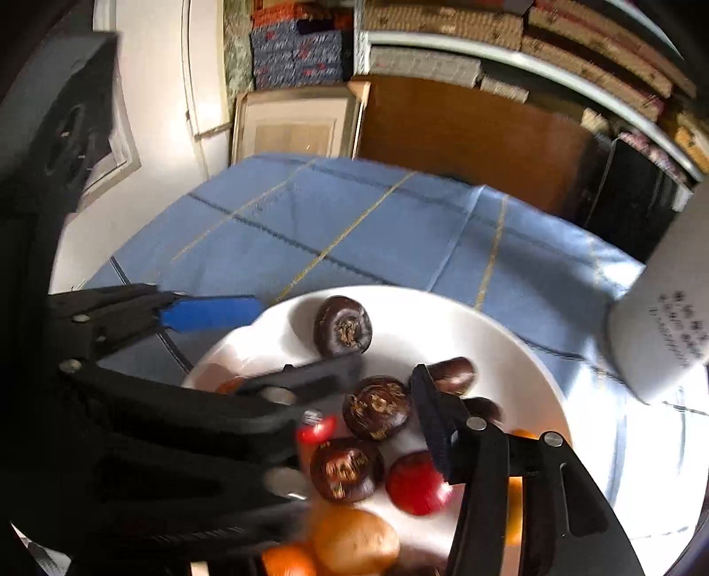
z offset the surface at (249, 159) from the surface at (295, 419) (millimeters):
389
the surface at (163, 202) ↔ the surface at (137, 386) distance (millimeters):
1297
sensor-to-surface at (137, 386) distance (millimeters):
51
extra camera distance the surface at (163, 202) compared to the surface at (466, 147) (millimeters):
178
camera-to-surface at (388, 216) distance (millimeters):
318
